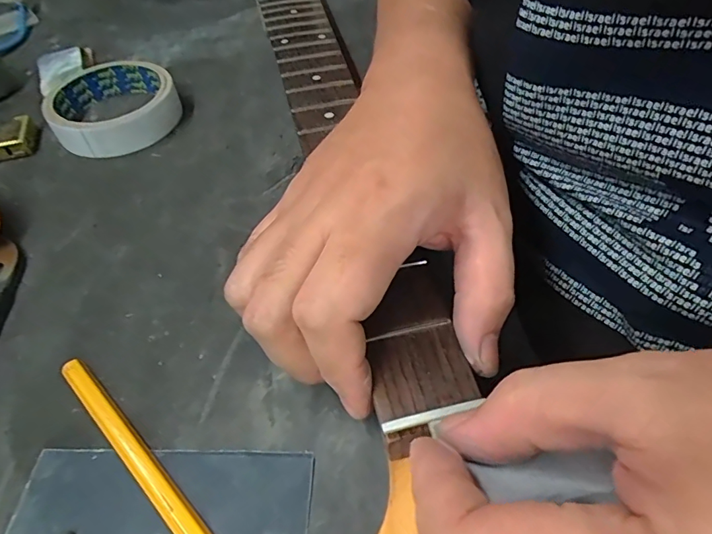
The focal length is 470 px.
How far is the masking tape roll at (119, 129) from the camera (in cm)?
34.7
